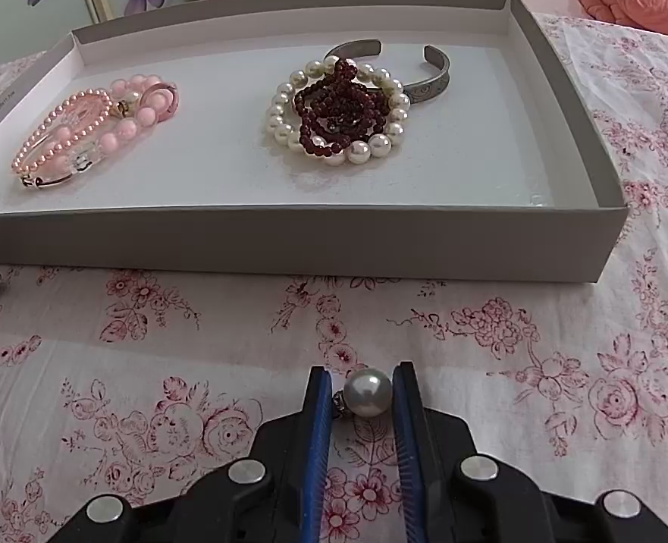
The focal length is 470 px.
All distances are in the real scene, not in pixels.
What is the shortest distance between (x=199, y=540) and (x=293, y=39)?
0.284 metres

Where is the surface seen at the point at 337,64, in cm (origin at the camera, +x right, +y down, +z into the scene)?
(0.1, -9.5, 20.0)

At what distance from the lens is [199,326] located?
0.150 meters

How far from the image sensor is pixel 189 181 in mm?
195

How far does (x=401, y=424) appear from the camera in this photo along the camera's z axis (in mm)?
95

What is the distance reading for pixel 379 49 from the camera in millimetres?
249

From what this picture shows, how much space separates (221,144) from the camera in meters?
0.210

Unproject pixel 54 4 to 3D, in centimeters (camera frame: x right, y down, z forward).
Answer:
(-86.6, -80.2, 106.6)

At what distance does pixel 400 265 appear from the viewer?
14.3cm

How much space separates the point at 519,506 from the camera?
0.065m

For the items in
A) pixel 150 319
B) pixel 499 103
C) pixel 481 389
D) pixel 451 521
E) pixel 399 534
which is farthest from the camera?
pixel 499 103

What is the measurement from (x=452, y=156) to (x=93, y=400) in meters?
0.165

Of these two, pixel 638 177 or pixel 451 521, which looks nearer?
pixel 451 521

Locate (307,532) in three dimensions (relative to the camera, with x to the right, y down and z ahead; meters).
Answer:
(-0.005, 0.042, 0.068)

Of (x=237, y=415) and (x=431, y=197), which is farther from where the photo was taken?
(x=431, y=197)

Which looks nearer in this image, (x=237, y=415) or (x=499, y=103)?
(x=237, y=415)

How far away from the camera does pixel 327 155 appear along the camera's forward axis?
180 millimetres

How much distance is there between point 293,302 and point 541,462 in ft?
0.295

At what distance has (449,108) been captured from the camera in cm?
20.9

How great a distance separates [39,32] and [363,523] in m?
1.489

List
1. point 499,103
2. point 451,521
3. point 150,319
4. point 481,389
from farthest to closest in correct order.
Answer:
point 499,103 → point 150,319 → point 481,389 → point 451,521

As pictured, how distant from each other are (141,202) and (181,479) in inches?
4.80

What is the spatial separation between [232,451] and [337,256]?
0.215ft
